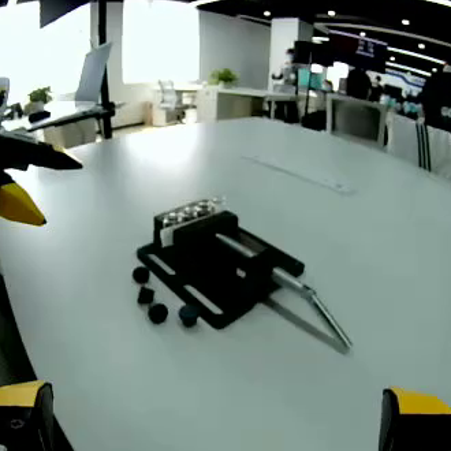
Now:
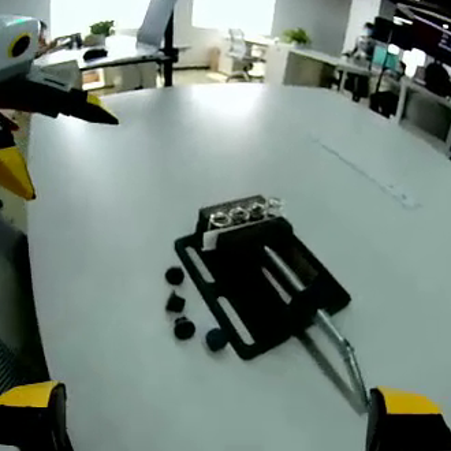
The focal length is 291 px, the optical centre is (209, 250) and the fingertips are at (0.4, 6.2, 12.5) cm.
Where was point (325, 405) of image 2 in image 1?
[302, 350]
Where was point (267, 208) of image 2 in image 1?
[211, 205]
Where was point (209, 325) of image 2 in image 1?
[180, 304]
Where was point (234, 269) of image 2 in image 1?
[193, 260]
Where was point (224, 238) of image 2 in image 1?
[179, 232]
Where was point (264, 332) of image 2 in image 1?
[230, 305]
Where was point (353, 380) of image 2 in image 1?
[323, 320]
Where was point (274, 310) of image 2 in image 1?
[236, 286]
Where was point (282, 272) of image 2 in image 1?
[235, 249]
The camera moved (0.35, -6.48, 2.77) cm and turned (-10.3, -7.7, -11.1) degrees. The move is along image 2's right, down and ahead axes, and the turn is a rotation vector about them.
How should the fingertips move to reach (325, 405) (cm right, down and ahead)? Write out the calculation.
Match in image 1: (302, 350)
Lens distortion: too large to triangulate
Estimated depth ~ 20.7 cm
Right of the camera ~ 9.8 cm
Down from the camera ~ 13.1 cm
Offset = (right, down, depth) - fingertips = (9.8, 13.1, 20.7) - (0.4, 6.2, 12.5) = (9.4, 6.9, 8.2) cm
Would closing now pinch that exact spot? no
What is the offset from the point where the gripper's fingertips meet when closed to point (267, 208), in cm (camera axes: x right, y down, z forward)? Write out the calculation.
Match in image 1: (211, 205)
Lens distortion: small
With the camera's turn undone = (211, 205) rotated by (10.3, 7.7, 11.1) degrees = (266, 154)
Shift in y = 154 - 208 = -54 px
Pixels from centre = 154 - 250 = -96 px
Depth = (focal length * move down - pixels from centre * move ahead) / shift = (291 * (-6.48) - (-96) * 2.77) / (-54) = (-1885.68 - (-265.92)) / (-54) = -1619.76 / (-54) = 30.0 cm
Right of the camera = (x - centre x) * depth / focal length = (267 - 209) * 30.0 / 291 = 6.0 cm
Down from the camera = (y - centre y) * depth / focal length = (208 - 250) * 30.0 / 291 = -4.3 cm
Offset = (right, down, depth) - fingertips = (6.0, -4.3, 30.0) - (0.4, 6.2, 12.5) = (5.6, -10.5, 17.5) cm
Would closing now pinch that exact spot? no
